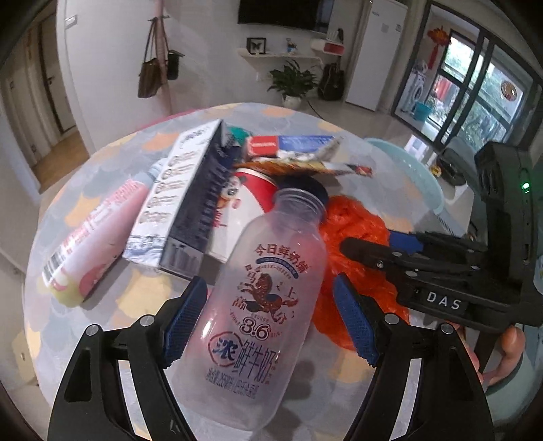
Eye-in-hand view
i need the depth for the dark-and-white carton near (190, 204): 0.127 meters
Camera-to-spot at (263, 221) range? 0.126 meters
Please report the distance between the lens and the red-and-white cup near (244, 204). 0.156 meters
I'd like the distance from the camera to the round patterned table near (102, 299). 0.132 meters
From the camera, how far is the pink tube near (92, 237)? 0.116 meters
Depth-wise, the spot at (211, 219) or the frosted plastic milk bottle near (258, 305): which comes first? The frosted plastic milk bottle near (258, 305)
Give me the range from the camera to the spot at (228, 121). 0.280 meters
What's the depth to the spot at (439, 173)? 0.878 meters
